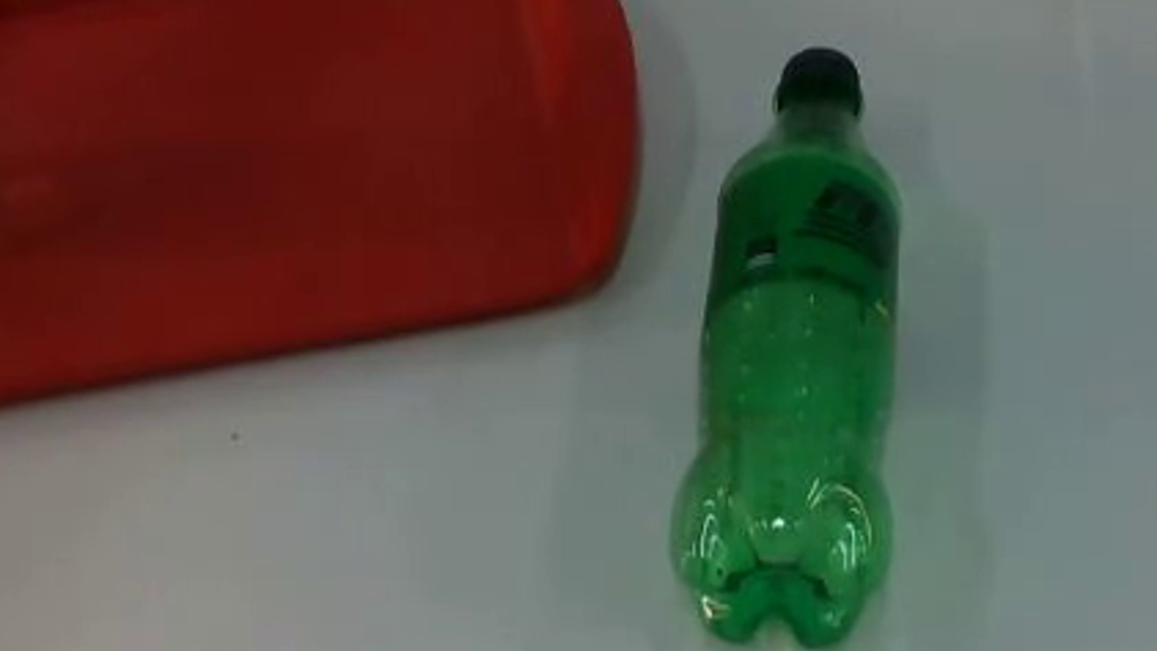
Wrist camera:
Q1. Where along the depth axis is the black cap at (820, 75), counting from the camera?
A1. 23 inches

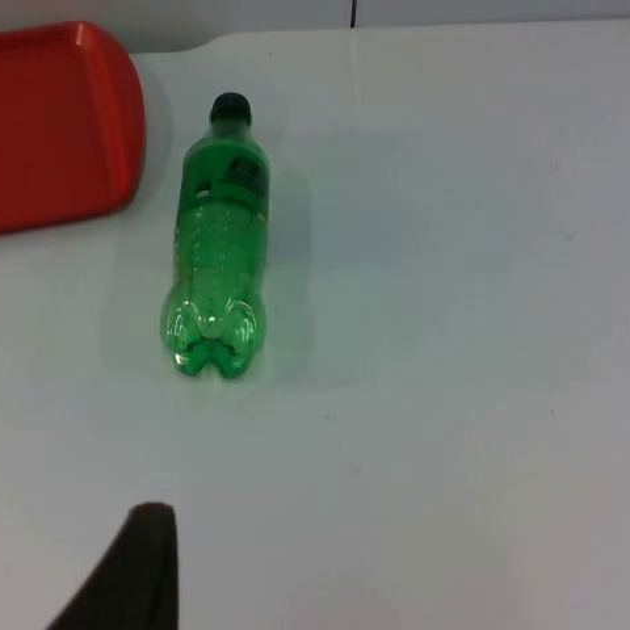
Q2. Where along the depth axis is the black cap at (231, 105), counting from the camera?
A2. 23 inches

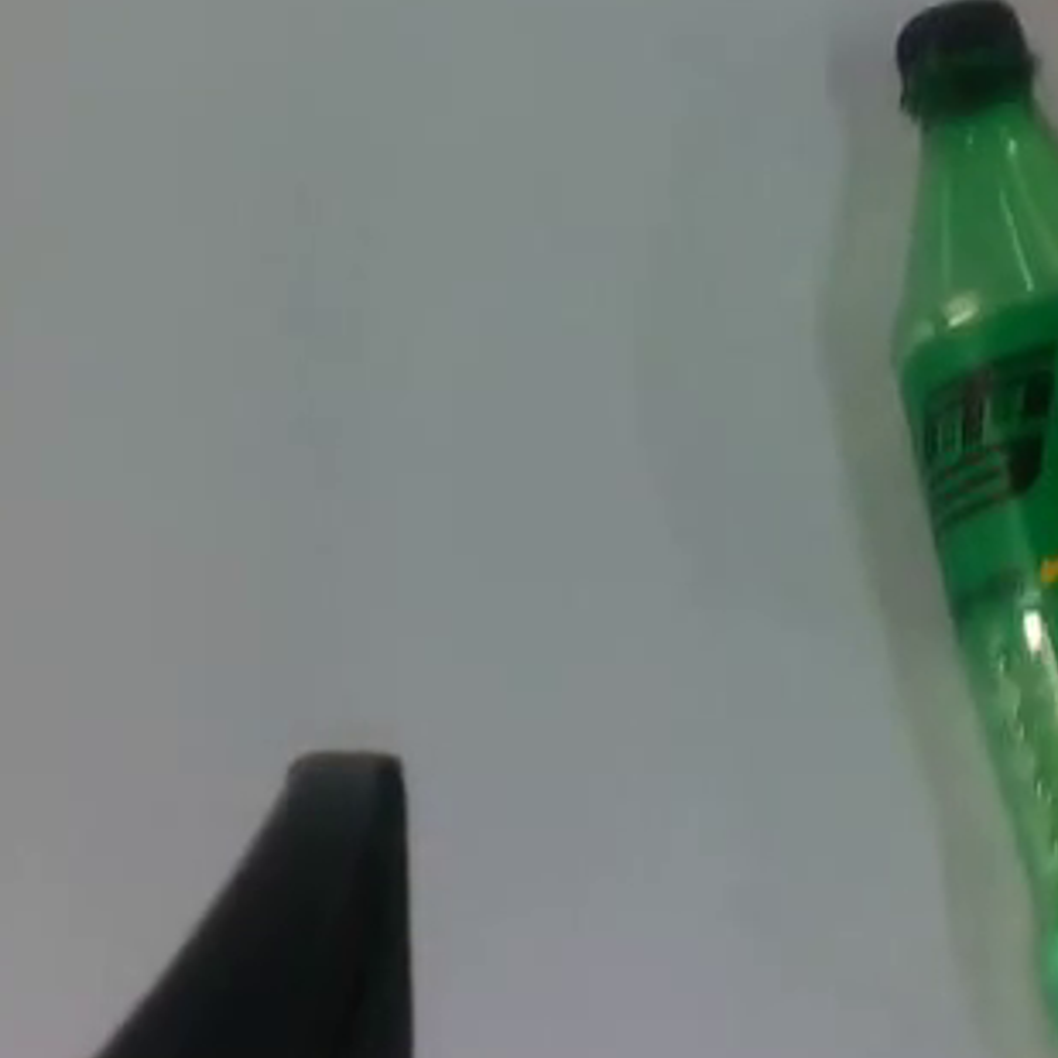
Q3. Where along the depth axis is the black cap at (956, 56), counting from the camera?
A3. 19 inches

